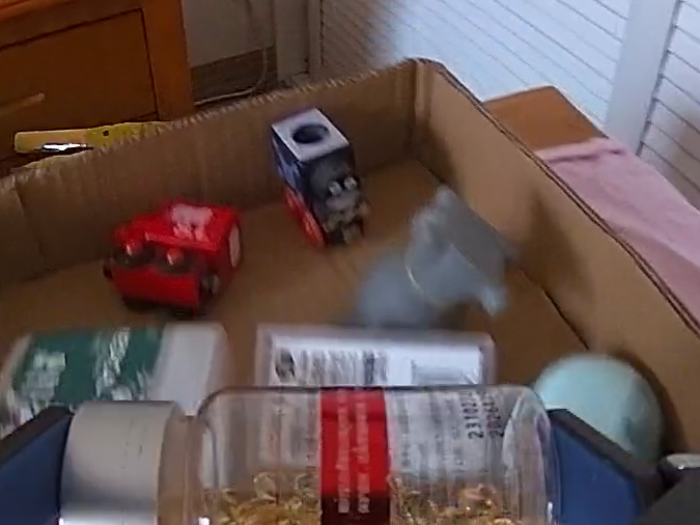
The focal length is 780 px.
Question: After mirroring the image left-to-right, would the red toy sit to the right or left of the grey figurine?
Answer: Right.

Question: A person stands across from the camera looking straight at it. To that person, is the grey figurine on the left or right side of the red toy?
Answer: Left.

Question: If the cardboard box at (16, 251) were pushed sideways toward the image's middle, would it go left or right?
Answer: Right.

